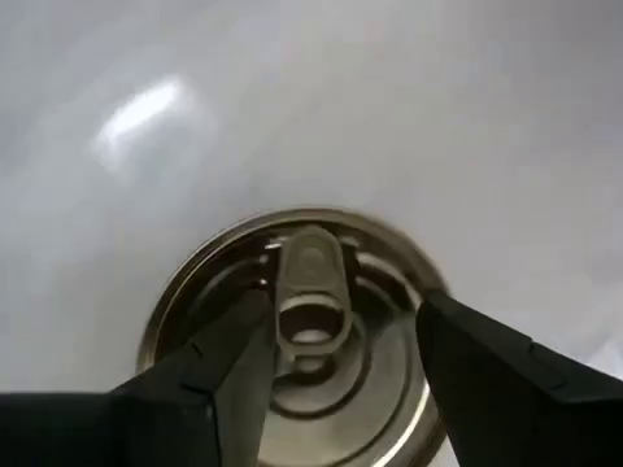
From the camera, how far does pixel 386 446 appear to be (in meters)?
0.125

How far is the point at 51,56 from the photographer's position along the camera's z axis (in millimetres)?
119

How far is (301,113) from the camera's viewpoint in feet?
0.430

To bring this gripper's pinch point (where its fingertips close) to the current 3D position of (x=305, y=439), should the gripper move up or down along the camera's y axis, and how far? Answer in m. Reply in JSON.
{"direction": "down", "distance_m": 0.041}

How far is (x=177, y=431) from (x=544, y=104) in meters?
0.151

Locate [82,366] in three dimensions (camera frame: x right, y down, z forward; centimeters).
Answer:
(-6.9, 4.0, 12.4)

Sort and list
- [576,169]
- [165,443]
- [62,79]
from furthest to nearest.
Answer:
1. [576,169]
2. [62,79]
3. [165,443]

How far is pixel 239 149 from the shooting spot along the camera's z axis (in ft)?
0.423

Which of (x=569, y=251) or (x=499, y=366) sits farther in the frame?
(x=569, y=251)

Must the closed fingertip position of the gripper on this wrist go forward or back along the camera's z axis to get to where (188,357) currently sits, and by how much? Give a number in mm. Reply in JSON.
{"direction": "back", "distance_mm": 41}

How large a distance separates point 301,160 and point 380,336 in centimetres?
5.9

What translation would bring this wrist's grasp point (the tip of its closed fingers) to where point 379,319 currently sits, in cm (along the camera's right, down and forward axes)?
(1.2, 0.6, 1.6)

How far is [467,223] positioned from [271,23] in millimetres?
90

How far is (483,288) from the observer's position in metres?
0.143

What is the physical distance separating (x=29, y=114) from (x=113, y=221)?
38mm

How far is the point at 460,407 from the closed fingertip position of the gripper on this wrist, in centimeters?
3.7

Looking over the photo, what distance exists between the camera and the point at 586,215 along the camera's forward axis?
148 millimetres

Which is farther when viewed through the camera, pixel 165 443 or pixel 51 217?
pixel 51 217

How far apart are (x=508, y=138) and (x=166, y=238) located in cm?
11.6

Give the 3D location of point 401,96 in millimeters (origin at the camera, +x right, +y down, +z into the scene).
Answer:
(29, -44, 136)

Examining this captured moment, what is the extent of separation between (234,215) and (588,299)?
12.8 cm

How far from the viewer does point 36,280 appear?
122 millimetres

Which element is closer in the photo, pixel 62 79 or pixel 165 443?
pixel 165 443

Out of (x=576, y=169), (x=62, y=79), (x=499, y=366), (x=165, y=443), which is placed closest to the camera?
(x=165, y=443)

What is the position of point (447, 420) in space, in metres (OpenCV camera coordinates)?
(0.028, 0.039, 0.088)

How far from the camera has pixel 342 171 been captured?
0.134 meters

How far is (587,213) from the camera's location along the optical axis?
0.148 metres
